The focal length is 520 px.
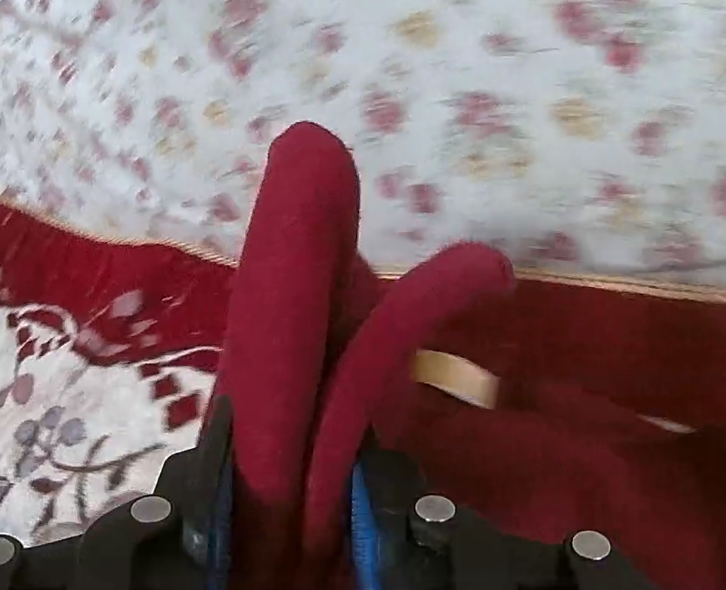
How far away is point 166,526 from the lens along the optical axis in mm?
69

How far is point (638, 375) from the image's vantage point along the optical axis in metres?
0.26

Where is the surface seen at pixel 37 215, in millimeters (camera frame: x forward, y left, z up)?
(508, 377, 92)

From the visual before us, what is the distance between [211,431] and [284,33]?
299 mm

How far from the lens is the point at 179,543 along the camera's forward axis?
0.229 ft

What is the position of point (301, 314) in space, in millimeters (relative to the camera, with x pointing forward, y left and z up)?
(92, 11, -3)

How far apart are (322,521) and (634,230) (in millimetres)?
258

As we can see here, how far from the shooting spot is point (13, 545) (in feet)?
0.19

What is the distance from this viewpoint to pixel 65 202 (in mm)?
505

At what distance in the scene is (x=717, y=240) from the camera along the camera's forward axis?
24.5 cm

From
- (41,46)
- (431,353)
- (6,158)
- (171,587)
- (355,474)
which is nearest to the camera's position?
(171,587)

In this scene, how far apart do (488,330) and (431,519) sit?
24.1 centimetres

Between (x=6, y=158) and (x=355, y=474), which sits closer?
(x=355, y=474)

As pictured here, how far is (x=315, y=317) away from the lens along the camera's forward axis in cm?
9.3

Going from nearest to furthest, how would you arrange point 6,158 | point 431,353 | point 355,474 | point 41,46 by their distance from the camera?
point 355,474 < point 431,353 < point 41,46 < point 6,158

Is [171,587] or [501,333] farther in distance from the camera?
[501,333]

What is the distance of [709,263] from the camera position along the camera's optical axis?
25.4 centimetres

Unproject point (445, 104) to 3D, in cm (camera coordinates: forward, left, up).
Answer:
(28.8, -5.1, 11.1)

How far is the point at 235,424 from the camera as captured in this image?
93 mm

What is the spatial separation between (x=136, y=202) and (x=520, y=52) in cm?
36.4

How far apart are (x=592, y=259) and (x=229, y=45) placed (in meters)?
0.29

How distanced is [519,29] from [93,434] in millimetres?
384

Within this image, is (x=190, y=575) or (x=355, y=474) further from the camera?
(x=355, y=474)
